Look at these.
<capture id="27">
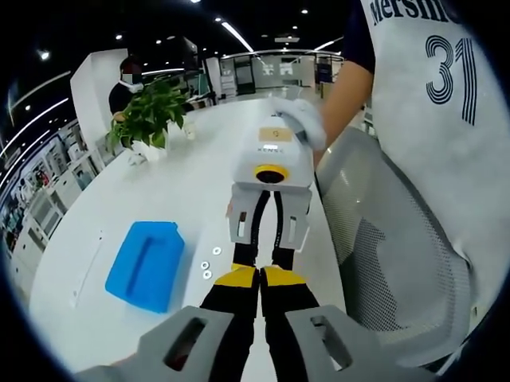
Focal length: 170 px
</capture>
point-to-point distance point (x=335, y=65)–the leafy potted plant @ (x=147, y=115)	6.94 m
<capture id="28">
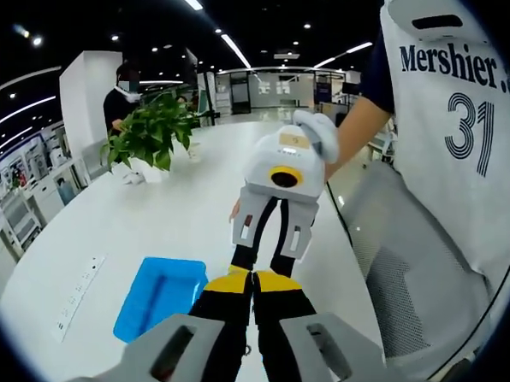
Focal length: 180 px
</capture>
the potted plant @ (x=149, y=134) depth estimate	0.49 m
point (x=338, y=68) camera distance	4.99 m
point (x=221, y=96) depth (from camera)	5.95 m
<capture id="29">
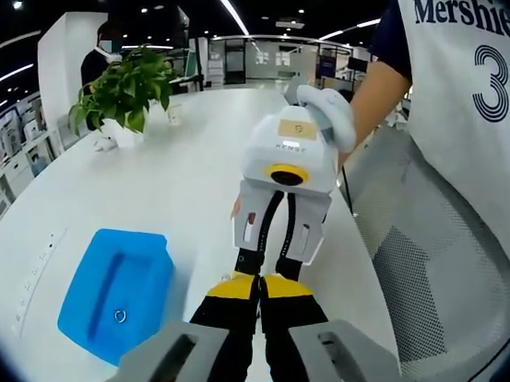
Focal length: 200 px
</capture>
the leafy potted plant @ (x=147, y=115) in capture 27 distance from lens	0.46 m
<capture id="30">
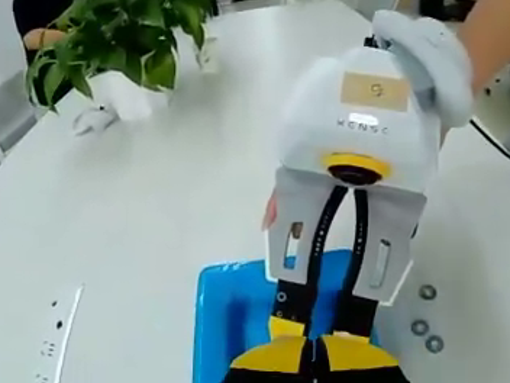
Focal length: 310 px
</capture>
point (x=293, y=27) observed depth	0.99 m
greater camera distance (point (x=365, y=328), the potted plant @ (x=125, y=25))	the potted plant @ (x=125, y=25)
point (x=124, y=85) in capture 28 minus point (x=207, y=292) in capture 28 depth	0.93 m
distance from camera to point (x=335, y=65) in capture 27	4.52 m
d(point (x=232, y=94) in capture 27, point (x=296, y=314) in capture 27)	7.22 m
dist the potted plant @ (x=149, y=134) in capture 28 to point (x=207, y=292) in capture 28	0.57 m
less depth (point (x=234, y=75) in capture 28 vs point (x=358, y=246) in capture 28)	point (x=358, y=246) in capture 28
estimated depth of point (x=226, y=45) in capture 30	0.94 m
